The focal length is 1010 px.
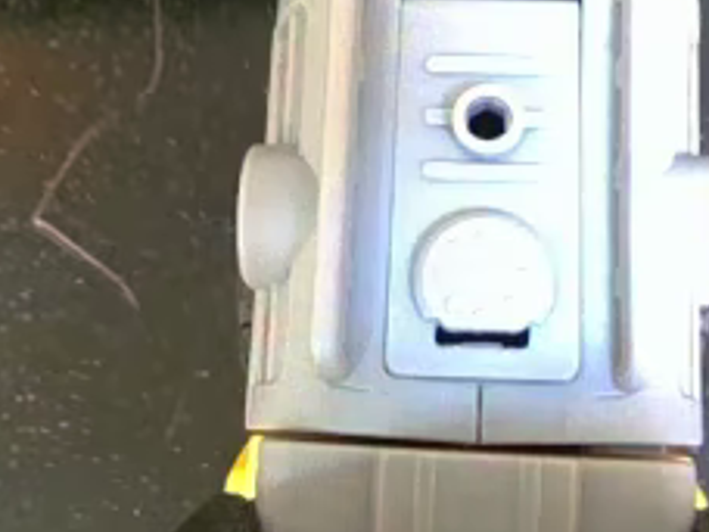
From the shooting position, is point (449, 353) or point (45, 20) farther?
point (45, 20)

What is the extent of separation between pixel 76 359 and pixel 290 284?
89 mm

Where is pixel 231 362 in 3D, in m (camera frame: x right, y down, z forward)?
(-0.020, 0.016, 0.173)

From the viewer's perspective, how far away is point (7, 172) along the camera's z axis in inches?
7.11

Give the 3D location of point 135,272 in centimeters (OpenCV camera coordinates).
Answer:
(-3.7, 0.1, 17.6)

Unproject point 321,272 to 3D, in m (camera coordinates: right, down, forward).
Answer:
(-0.003, 0.001, 0.093)

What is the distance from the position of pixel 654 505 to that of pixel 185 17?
0.420ft

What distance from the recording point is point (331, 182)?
95 millimetres

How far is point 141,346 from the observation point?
17.5 centimetres

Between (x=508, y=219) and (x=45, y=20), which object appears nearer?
(x=508, y=219)

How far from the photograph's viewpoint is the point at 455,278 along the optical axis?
0.297ft

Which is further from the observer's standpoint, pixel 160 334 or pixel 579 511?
pixel 160 334

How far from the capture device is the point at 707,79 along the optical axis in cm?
17.4

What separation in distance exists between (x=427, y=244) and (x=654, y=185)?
0.022m

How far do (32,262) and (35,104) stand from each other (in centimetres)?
2.8

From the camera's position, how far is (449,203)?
3.66 inches

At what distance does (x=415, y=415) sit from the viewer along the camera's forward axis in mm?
90

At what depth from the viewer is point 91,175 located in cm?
17.9

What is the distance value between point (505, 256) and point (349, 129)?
0.063 feet

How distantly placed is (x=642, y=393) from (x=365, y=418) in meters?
0.025

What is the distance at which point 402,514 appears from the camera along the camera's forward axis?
0.089 meters
